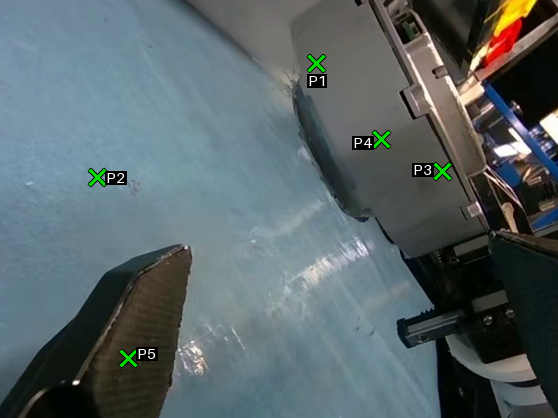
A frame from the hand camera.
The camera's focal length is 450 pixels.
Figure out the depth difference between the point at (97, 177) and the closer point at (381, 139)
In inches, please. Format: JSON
{"value_in": 4}
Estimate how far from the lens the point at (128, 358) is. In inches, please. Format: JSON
{"value_in": 3}
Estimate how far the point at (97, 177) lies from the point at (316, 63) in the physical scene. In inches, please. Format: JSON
{"value_in": 6}
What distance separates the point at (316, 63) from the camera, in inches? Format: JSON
{"value_in": 5}
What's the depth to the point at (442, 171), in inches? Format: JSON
{"value_in": 4}
